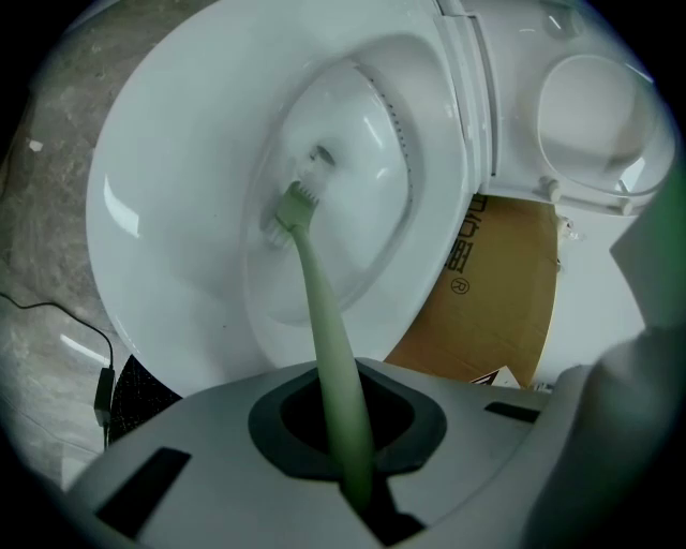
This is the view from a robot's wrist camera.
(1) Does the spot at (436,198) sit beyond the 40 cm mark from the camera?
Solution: no
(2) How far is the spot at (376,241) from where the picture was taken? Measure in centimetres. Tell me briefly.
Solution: Relative to the camera, the spot at (376,241) sits at a depth of 32.9 cm.
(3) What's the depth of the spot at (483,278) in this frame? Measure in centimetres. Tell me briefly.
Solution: Looking through the camera, the spot at (483,278) is about 26.0 cm away.
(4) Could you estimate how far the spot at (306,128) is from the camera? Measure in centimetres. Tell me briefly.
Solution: The spot at (306,128) is at a depth of 22.7 cm.
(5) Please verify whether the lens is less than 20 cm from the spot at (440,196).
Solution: no
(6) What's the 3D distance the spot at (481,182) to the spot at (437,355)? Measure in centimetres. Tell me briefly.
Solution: Going straight from the spot at (481,182) to the spot at (437,355) covers 37.5 cm.
